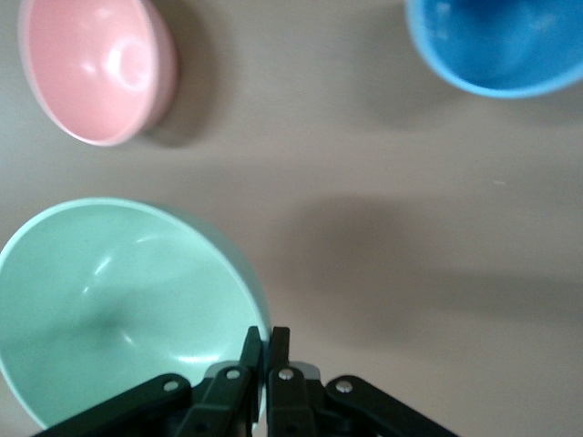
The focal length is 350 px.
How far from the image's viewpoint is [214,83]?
0.300m

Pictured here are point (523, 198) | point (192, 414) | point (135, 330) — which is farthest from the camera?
point (523, 198)

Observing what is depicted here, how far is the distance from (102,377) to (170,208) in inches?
4.41

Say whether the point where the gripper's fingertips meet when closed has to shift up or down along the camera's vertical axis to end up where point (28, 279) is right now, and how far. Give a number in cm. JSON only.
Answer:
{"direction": "up", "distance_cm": 3.1}

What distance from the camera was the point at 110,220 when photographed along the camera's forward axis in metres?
0.175

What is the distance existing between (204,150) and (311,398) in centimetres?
25.8

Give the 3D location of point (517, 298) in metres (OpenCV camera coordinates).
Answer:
(0.169, 0.059, 0.263)

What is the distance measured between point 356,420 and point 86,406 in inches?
6.28

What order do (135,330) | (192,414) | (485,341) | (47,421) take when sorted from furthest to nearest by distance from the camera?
1. (485,341)
2. (135,330)
3. (47,421)
4. (192,414)

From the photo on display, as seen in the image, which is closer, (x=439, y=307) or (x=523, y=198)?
(x=523, y=198)

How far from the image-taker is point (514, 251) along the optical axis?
25.6cm

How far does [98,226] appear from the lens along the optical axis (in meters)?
0.175

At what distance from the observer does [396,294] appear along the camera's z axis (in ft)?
0.968

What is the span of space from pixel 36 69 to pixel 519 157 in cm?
38.8

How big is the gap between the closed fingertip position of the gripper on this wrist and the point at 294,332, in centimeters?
18.6

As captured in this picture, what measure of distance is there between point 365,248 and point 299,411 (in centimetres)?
21.1

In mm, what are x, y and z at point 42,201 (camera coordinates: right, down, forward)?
(-301, -22, 418)

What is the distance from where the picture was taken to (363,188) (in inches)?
11.07

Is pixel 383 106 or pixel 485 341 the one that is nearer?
pixel 383 106

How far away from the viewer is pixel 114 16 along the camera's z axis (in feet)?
0.979

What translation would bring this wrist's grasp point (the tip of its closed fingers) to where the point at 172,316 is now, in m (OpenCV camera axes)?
(-0.059, -0.004, 0.038)

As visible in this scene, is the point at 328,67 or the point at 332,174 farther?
the point at 332,174

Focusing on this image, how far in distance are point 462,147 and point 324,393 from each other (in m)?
0.206

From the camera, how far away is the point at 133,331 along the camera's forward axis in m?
0.204

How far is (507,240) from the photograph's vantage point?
25.5cm

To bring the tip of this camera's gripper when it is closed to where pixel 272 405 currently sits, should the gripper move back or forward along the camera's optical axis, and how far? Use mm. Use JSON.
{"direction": "back", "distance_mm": 66}

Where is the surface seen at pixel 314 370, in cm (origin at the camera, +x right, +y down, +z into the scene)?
(0.8, 5.6, 13.1)
